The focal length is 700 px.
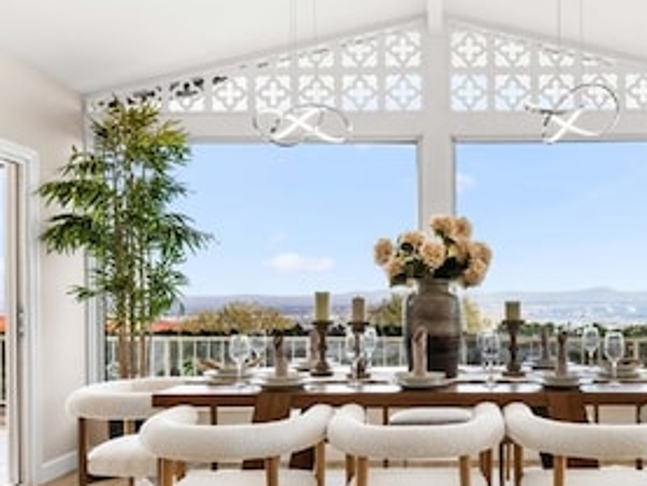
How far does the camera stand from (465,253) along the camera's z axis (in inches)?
120

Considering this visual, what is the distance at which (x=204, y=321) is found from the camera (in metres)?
5.43

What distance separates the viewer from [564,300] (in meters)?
5.24

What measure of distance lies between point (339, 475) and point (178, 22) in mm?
3048

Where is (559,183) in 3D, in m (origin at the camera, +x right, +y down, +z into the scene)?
(1.94, -0.49, 5.51)

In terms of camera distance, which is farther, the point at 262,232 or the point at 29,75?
the point at 262,232

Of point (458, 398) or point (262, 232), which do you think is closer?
point (458, 398)

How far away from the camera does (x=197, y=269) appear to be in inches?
205

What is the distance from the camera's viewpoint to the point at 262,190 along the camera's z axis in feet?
20.0

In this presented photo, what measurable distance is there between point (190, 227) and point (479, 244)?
7.70ft

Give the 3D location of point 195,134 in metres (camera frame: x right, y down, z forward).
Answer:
(-0.85, -0.74, 5.24)

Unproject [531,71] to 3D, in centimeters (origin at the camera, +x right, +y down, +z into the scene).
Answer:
(150, -122, 490)

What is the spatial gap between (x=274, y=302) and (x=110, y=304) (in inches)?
44.5

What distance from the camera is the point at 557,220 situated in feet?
17.9

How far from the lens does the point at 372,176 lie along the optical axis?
527 cm

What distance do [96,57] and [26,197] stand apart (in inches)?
38.7

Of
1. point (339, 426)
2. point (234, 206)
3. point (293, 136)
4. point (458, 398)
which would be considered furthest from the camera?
point (234, 206)

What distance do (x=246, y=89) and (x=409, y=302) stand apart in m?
2.67

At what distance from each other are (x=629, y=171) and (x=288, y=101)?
9.02ft

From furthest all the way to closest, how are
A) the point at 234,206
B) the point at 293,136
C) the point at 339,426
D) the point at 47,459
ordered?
1. the point at 234,206
2. the point at 47,459
3. the point at 293,136
4. the point at 339,426

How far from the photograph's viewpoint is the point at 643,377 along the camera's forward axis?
9.56ft

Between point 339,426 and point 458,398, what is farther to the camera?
point 458,398

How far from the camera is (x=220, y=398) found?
9.05 ft
